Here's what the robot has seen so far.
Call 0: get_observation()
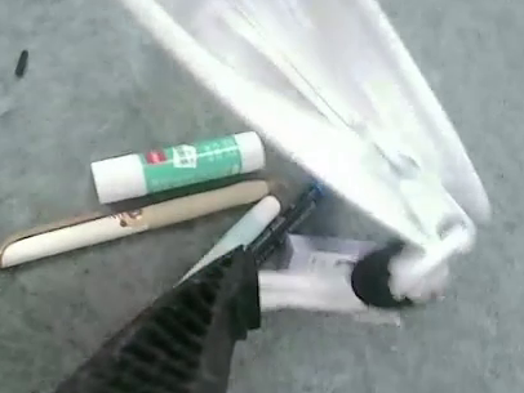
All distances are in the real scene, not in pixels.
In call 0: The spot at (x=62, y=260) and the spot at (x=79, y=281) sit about 0.012m from each other.
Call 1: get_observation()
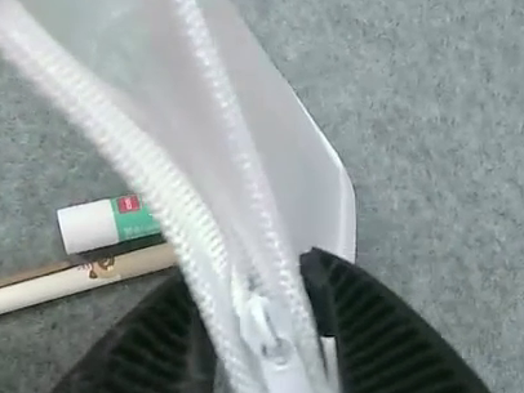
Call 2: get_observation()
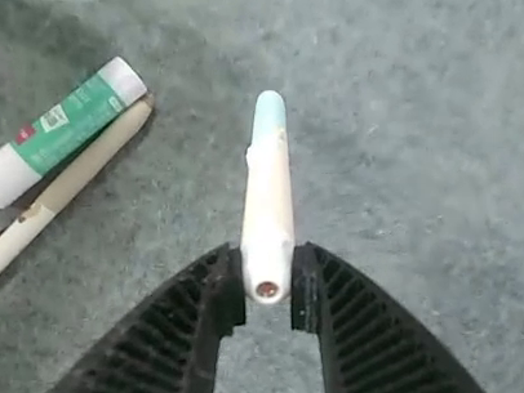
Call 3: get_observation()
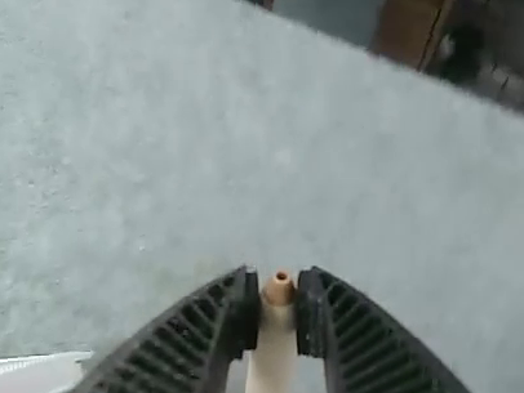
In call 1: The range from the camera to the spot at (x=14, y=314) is 0.253m.
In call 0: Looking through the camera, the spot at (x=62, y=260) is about 0.276m away.
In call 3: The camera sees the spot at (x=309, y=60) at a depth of 0.432m.
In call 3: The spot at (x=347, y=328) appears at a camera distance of 0.114m.
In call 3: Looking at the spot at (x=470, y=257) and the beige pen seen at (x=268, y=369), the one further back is the spot at (x=470, y=257).
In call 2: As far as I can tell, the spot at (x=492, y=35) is 0.300m from the camera.
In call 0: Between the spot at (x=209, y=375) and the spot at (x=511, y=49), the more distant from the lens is the spot at (x=511, y=49).
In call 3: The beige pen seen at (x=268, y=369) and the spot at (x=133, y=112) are 0.306m apart.
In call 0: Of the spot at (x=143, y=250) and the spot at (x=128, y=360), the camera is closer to the spot at (x=128, y=360).
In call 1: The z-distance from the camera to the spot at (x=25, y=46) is 0.093m.
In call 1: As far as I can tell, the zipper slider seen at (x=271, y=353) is 0.110m from the camera.
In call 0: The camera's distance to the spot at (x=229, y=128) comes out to 0.302m.
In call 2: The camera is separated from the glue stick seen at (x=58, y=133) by 0.251m.
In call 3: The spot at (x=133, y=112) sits 0.416m from the camera.
